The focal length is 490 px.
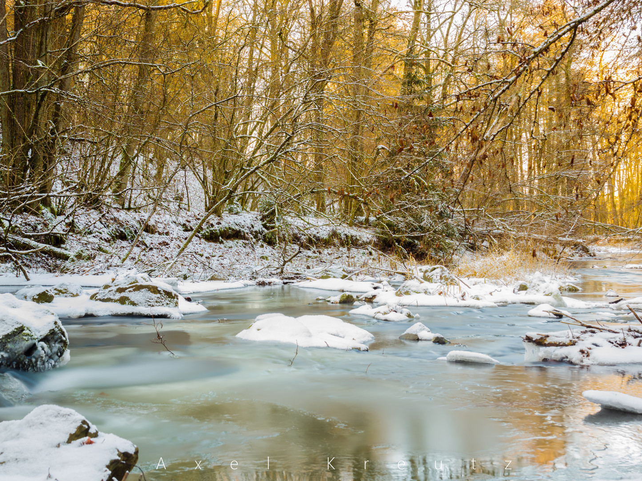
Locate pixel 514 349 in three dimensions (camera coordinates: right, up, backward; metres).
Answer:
(2.28, -1.29, -5.69)

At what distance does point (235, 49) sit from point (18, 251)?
731 centimetres

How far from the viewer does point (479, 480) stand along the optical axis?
8.18 ft

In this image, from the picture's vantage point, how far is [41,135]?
34.8 feet

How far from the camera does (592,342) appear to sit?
17.1 ft

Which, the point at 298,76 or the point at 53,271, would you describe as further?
the point at 298,76

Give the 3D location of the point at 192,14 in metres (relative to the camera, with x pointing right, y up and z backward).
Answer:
(-2.45, 4.35, -9.45)

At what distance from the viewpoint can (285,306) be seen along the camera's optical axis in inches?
360

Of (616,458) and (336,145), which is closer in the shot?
(616,458)

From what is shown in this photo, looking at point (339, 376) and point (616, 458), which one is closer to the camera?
point (616, 458)

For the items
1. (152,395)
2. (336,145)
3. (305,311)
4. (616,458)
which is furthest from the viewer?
(336,145)

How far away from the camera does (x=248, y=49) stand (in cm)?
1528

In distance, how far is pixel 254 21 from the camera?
13.3m

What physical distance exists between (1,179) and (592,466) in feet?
36.2

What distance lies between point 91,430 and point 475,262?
519 inches

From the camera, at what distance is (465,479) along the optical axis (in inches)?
99.4

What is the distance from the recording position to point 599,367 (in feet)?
15.8

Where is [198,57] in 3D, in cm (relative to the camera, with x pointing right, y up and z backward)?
(-306, 459, -1232)

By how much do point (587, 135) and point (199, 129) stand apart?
10.3 m

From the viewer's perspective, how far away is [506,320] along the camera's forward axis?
7.72 meters

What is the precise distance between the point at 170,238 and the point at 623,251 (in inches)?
1112

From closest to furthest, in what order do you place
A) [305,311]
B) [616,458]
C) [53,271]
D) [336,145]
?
[616,458] < [305,311] < [53,271] < [336,145]

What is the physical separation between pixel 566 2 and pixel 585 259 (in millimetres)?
22709
